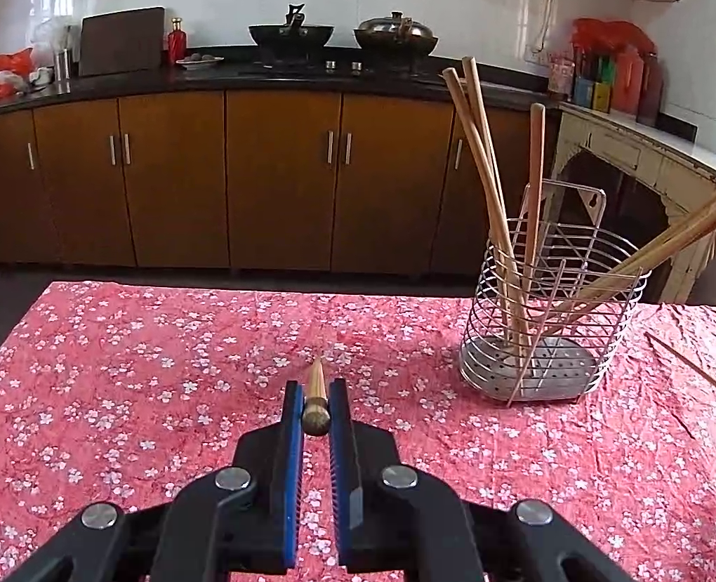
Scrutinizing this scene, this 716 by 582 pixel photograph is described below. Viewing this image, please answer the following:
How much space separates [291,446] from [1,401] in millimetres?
326

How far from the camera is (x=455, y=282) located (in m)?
1.720

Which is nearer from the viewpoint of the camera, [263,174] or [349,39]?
[263,174]

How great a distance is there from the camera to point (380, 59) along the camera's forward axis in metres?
1.450

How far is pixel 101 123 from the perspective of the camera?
47.80 inches

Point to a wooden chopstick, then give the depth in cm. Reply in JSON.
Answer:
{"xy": [316, 390], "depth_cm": 12.1}

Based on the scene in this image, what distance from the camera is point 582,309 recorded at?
33.4 cm

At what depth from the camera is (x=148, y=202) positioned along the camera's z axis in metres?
1.401

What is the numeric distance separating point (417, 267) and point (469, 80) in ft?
4.776

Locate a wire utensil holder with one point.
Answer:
(550, 320)

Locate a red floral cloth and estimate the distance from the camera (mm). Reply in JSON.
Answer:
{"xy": [151, 390], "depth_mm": 309}

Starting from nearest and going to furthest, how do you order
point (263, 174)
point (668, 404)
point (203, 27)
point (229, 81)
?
point (668, 404) → point (229, 81) → point (263, 174) → point (203, 27)

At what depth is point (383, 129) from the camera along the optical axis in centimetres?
135.6

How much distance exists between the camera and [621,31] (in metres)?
1.506

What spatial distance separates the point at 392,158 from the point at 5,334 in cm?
147.7

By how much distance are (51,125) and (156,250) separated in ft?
2.107

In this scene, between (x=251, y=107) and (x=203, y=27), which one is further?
(x=203, y=27)

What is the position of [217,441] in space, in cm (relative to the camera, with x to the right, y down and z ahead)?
(-9.6, 10.6, 27.9)

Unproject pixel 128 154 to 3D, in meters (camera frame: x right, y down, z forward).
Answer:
(-0.785, -0.473, 1.291)

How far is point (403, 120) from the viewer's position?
1.343 m
